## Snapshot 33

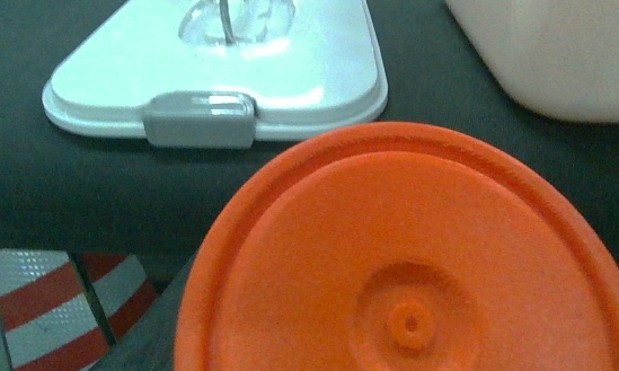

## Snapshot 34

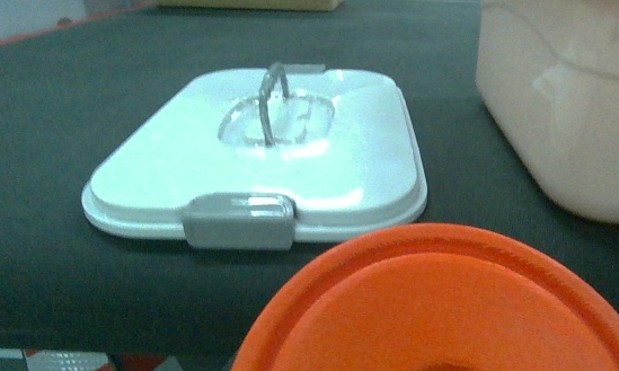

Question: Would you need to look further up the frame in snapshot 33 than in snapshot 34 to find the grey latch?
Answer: Yes.

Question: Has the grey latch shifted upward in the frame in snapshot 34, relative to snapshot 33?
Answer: No.

